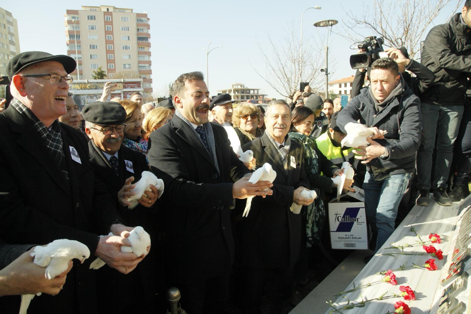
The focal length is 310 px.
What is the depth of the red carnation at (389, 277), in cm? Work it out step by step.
Edges: (381, 280), (396, 280)
True span ≈ 10.7 cm
Apparent span = 396 − 381 = 15 px
Distance = focal length × true span / apparent span = 310 × 10.7 / 15 = 221.1 cm
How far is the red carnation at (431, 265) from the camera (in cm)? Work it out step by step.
Edges: (423, 265), (437, 265)
True span ≈ 10.6 cm
Apparent span = 437 − 423 = 14 px
Distance = focal length × true span / apparent span = 310 × 10.6 / 14 = 234.7 cm
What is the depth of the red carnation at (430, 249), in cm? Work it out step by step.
Edges: (423, 249), (436, 249)
True span ≈ 11.0 cm
Apparent span = 436 − 423 = 13 px
Distance = focal length × true span / apparent span = 310 × 11.0 / 13 = 262.3 cm
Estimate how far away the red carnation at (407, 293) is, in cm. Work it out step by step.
Edges: (399, 293), (414, 293)
True span ≈ 9.9 cm
Apparent span = 414 − 399 = 15 px
Distance = focal length × true span / apparent span = 310 × 9.9 / 15 = 204.6 cm
